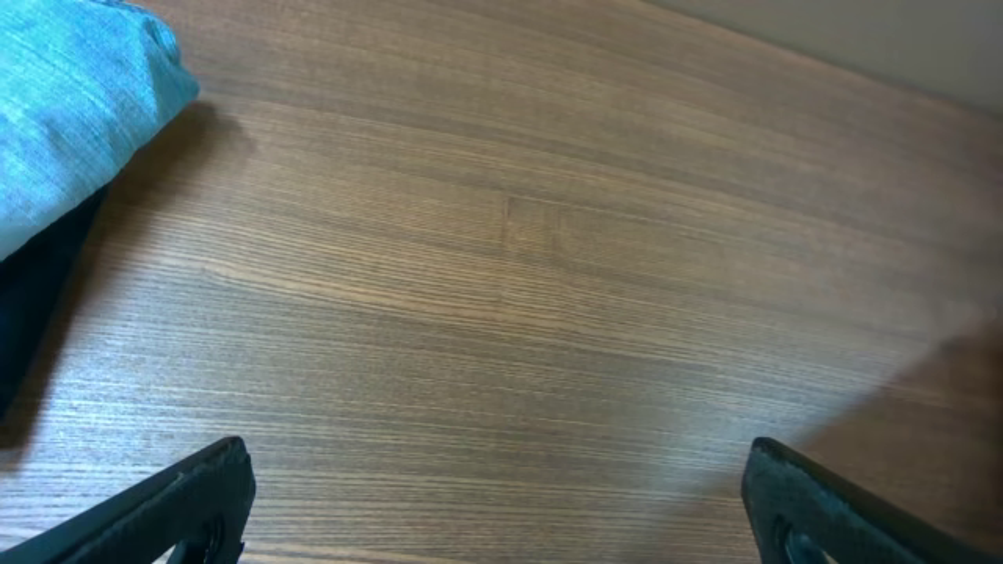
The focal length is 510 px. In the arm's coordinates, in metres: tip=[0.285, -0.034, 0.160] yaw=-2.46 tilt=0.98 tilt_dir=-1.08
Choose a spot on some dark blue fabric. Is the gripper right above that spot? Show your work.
Dark blue fabric: at (36, 268)
Where the gripper would land: (403, 518)
Offset right in the image ≈ -0.176 m
Offset up in the image ≈ 0.097 m
Image right, in the arm's axes = (cos(yaw), sin(yaw)) = (cos(-2.46), sin(-2.46)) = (-0.777, -0.630)
Image up, in the arm's axes = (-sin(yaw), cos(yaw)) = (0.630, -0.777)
Move = offset right × image right + offset up × image up = -0.176 × (-0.777, -0.630) + 0.097 × (0.630, -0.777) = (0.198, 0.036) m
New position = tip + move = (0.285, -0.034) + (0.198, 0.036) = (0.483, 0.002) m
Distance to move = √(0.198² + 0.036²) = 0.201 m
Lined up (within 0.02 m)? 0.201 ≥ 0.02, so no
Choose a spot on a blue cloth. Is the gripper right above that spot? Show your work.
Blue cloth: at (99, 85)
Where the gripper would land: (403, 518)
Offset right in the image ≈ -0.164 m
Offset up in the image ≈ 0.174 m
Image right, in the arm's axes = (cos(yaw), sin(yaw)) = (cos(-2.46), sin(-2.46)) = (-0.777, -0.630)
Image up, in the arm's axes = (-sin(yaw), cos(yaw)) = (0.630, -0.777)
Move = offset right × image right + offset up × image up = -0.164 × (-0.777, -0.630) + 0.174 × (0.630, -0.777) = (0.237, -0.032) m
New position = tip + move = (0.285, -0.034) + (0.237, -0.032) = (0.522, -0.066) m
Distance to move = √(0.237² + (-0.032)²) = 0.239 m
Lined up (within 0.02 m)? 0.239 ≥ 0.02, so no
